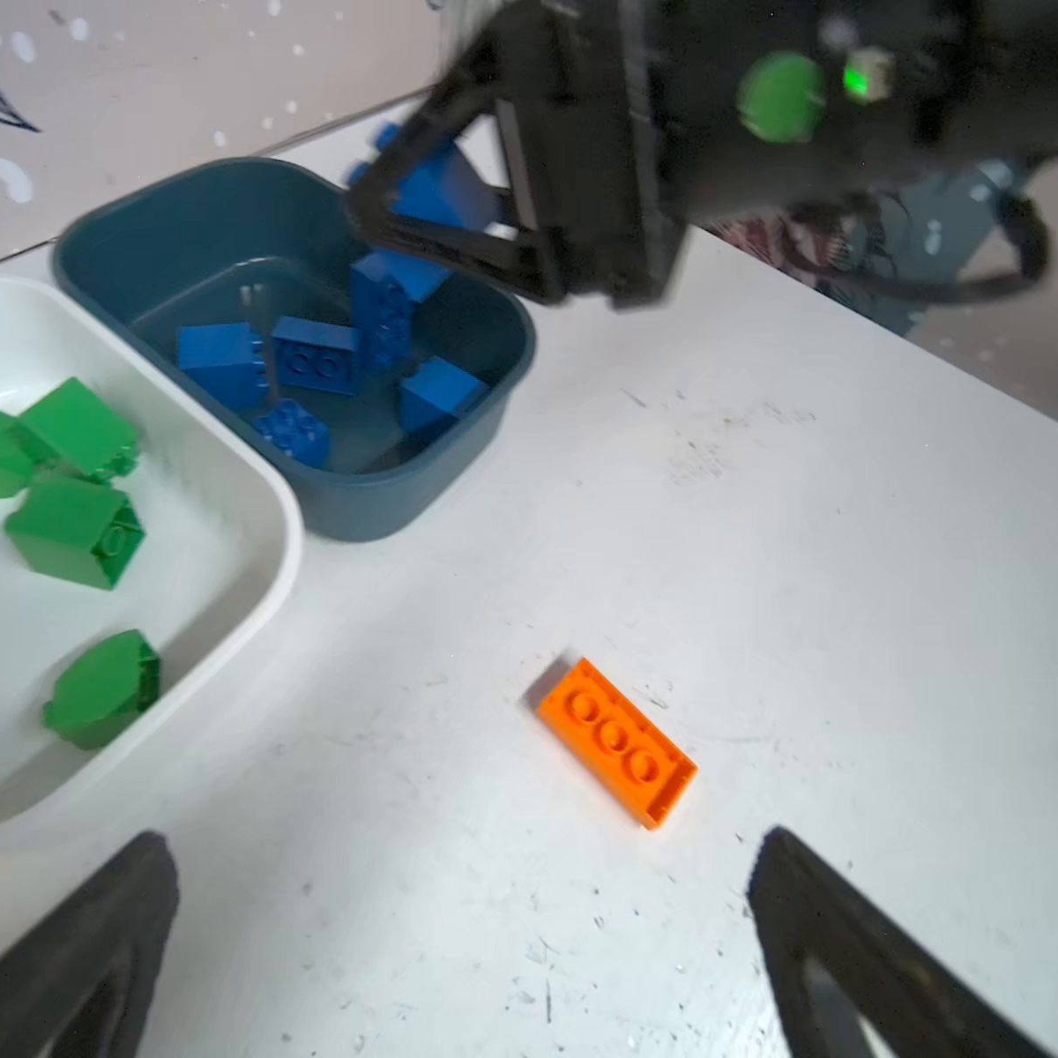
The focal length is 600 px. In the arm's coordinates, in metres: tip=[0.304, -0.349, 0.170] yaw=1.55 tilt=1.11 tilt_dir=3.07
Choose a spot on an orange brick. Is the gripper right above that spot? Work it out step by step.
Orange brick: pixel (630, 755)
Spot straight below the gripper: (410, 937)
Error right in the image ≈ 0.091 m
Error up in the image ≈ 0.061 m
Image right, in the arm's axes = (cos(yaw), sin(yaw)) = (cos(1.55), sin(1.55)) = (0.021, 1.000)
Image up, in the arm's axes = (-sin(yaw), cos(yaw)) = (-1.000, 0.021)
Move = error right · image right + error up · image up = 0.091 · (0.021, 1.000) + 0.061 · (-1.000, 0.021) = (-0.059, 0.092) m
Goal = tip + move = (0.304, -0.349) + (-0.059, 0.092) = (0.245, -0.257) m
Length of the move = √((-0.059)² + 0.092²) = 0.109 m
Lined up (within 0.02 m)? 0.109 ≥ 0.02, so no
